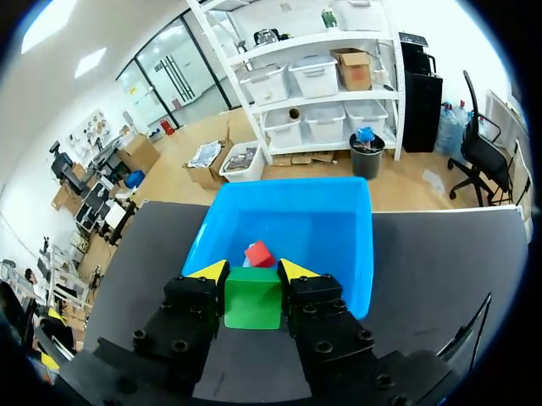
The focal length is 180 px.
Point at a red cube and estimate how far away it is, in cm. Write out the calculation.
Pixel: (259, 253)
Opposite edges: (250, 263), (268, 250)
Span in pixels = √((268 - 250)² + (263 - 250)²) = 22 px
True span ≈ 3.0 cm
Depth = focal length · true span / span in pixels = 180 · 3.0 / 22 = 24.5 cm
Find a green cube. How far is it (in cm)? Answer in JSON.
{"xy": [252, 298], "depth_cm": 8.6}
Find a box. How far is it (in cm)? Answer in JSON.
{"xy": [334, 232], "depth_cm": 24.2}
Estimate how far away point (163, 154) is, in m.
2.980
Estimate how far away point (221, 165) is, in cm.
155.4
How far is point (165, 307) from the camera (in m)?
0.062
